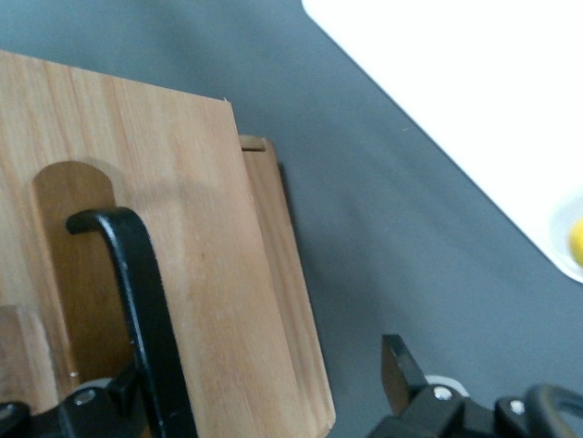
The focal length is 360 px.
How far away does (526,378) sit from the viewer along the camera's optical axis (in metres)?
0.29

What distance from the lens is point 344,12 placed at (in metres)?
0.33

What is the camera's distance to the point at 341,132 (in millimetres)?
357

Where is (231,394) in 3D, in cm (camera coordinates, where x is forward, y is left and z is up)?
(17.9, 3.0, -8.9)

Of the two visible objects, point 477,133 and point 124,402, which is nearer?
point 124,402

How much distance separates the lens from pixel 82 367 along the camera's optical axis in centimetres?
12.9

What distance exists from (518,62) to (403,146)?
0.10 metres

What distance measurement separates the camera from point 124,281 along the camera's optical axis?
112mm

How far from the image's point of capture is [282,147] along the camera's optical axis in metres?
0.40

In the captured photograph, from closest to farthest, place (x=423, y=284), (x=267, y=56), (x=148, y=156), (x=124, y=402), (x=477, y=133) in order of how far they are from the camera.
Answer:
(x=124, y=402) → (x=148, y=156) → (x=477, y=133) → (x=423, y=284) → (x=267, y=56)

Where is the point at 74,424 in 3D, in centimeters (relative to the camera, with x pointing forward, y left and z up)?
(8.9, 5.4, -5.2)

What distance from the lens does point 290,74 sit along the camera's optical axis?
37.9cm

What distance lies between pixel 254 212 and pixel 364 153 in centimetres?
16.7

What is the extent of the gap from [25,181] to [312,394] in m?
0.32

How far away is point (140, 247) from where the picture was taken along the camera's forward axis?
0.390ft

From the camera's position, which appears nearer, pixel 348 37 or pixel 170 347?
pixel 170 347

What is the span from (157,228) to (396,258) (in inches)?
9.50
